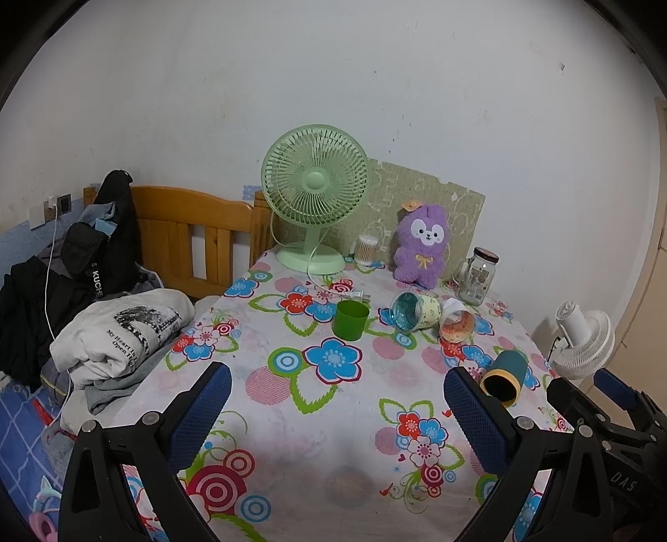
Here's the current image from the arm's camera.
Question: the depth at the floral tablecloth located at 291,400 (inches)? Leave out the unit.
Answer: 11.0

Question: Of the green fan located at 315,195 and point 147,278, which has the smaller depth?
Answer: green fan located at 315,195

Question: Out of the purple plush located at 421,246 and the green cup located at 351,319, which one is the farther away?
Answer: purple plush

Question: The white-and-orange cup located at 456,323 is less than 8.7 in from camera, true? (yes/no)
Answer: No

Question: The wooden headboard located at 181,209 — depth (inches)? Leave out the unit.
Answer: 26.7

Question: Next: depth of point 440,166 minus depth of point 148,408. [inches] Leave out the unit.
Answer: 15.6

Question: farther from camera: point 202,284 than the cotton-swab jar located at 366,249? (yes/no)
Answer: Yes

Question: Find out if point 338,274 is farther than 17 in from the camera
(yes/no)
Answer: Yes

